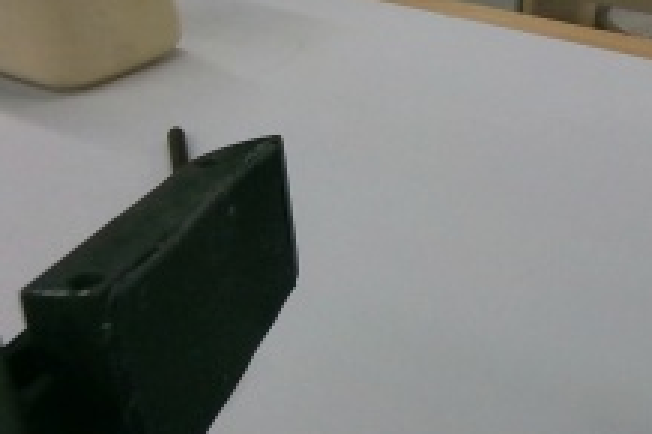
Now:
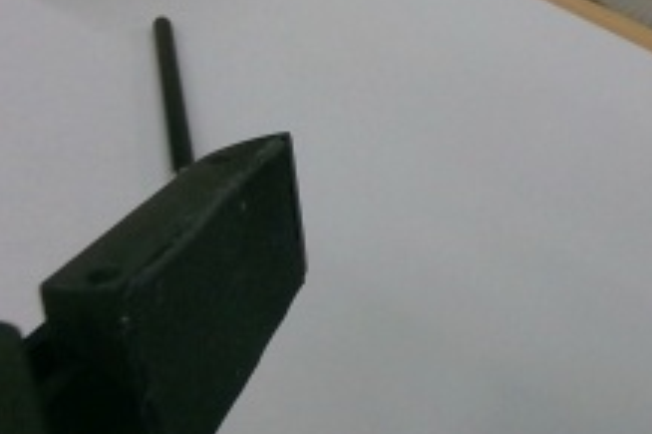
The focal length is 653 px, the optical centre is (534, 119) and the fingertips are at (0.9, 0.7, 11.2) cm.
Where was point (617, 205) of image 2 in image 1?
[645, 216]
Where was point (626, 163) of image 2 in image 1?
[651, 173]
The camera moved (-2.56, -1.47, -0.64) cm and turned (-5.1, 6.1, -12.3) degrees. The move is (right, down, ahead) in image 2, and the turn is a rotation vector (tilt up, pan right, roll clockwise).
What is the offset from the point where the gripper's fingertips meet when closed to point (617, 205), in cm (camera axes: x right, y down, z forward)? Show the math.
In image 1: (645, 216)
Lens distortion: small
Corrected for the turn = (645, 216) rotated by (5.1, -6.1, 12.3) degrees = (558, 170)
Parallax in x = 558 - 617 = -59 px
Pixels from centre = 558 - 534 = 24 px
Depth = (focal length · move right - pixels from centre · move ahead) / parallax = (653 · (-2.56) - 24 · (-0.64)) / (-59) = (-1671.68 - (-15.36)) / (-59) = -1656.32 / (-59) = 28.1 cm
Right of the camera = (x - centre x) · depth / focal length = (617 - 534) · 28.1 / 653 = 3.6 cm
Down from the camera = (y - centre y) · depth / focal length = (205 - 119) · 28.1 / 653 = 3.7 cm
From the fingertips = (right, down, depth) - fingertips = (3.6, 3.7, 28.1) - (0.9, 0.7, 11.2) = (2.7, 3.0, 16.9) cm
If I closed now, would that point be between the fingertips? no
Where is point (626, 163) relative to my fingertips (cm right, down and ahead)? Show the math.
In image 1: (651, 173)
Lens distortion: small
Corrected for the turn = (651, 173) rotated by (5.1, -6.1, 12.3) degrees = (573, 131)
Parallax in x = 573 - 626 = -53 px
Pixels from centre = 573 - 534 = 39 px
Depth = (focal length · move right - pixels from centre · move ahead) / parallax = (653 · (-2.56) - 39 · (-0.64)) / (-53) = (-1671.68 - (-24.96)) / (-53) = -1646.72 / (-53) = 31.1 cm
Right of the camera = (x - centre x) · depth / focal length = (626 - 534) · 31.1 / 653 = 4.4 cm
Down from the camera = (y - centre y) · depth / focal length = (163 - 119) · 31.1 / 653 = 2.1 cm
From the fingertips = (right, down, depth) - fingertips = (4.4, 2.1, 31.1) - (0.9, 0.7, 11.2) = (3.5, 1.4, 19.9) cm
If I closed now, would that point be between the fingertips? no
